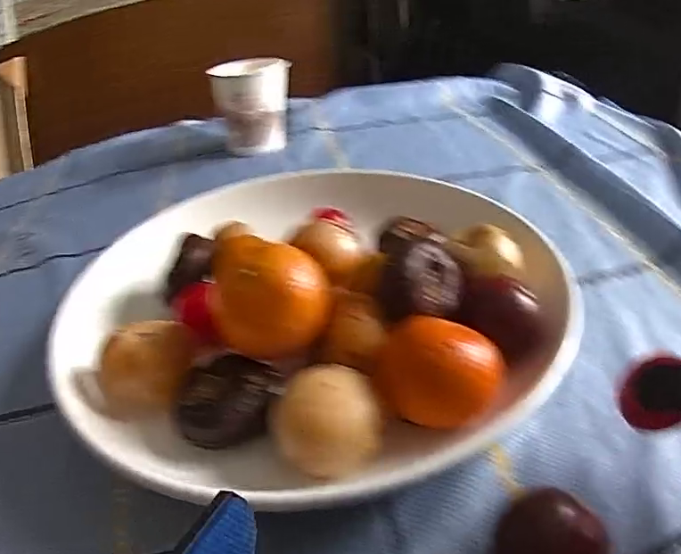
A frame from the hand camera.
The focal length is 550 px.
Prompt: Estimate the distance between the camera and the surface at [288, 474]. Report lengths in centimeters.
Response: Approx. 19 cm

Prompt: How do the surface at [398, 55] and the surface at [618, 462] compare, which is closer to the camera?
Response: The surface at [618, 462]

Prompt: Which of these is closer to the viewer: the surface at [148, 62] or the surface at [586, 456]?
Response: The surface at [586, 456]

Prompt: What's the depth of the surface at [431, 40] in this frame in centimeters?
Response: Approx. 123 cm

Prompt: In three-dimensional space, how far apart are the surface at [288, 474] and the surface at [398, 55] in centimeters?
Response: Approx. 121 cm

